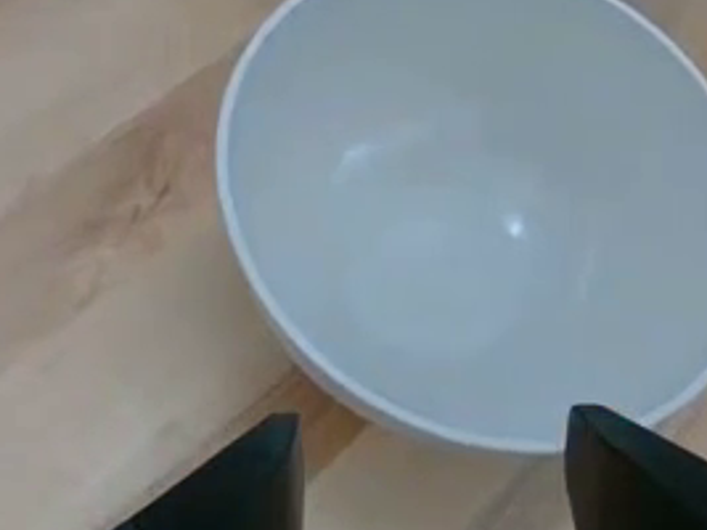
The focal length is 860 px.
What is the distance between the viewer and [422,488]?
26.4 cm

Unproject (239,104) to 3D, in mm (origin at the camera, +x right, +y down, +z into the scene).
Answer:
(-30, -42, 225)

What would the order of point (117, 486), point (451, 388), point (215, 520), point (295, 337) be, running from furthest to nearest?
point (451, 388) > point (117, 486) > point (295, 337) > point (215, 520)

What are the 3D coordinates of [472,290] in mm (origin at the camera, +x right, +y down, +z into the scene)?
(40, 9, 285)

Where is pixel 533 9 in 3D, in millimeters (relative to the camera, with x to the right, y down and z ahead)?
(54, -77, 261)

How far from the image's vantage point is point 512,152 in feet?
0.932

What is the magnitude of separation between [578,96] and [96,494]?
18.7 cm

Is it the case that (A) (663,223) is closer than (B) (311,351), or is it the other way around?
(B) (311,351)

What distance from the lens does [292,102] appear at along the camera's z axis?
249mm

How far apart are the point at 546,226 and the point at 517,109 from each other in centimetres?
4.0

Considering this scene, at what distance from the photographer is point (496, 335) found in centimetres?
28.0

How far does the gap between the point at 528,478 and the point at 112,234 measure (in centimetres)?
15.5

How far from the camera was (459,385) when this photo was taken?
0.884 ft

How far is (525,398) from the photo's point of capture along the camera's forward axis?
0.859 feet

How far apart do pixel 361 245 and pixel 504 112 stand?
0.063m

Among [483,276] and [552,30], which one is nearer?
[552,30]

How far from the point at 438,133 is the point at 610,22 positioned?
6.3 cm

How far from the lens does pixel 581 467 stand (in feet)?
0.328

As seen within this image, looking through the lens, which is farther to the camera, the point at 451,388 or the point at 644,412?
the point at 451,388

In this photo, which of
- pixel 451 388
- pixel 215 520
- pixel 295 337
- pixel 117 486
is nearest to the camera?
pixel 215 520

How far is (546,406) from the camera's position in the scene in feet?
0.837

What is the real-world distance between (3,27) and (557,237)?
0.205m

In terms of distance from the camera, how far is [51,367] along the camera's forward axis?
0.845ft
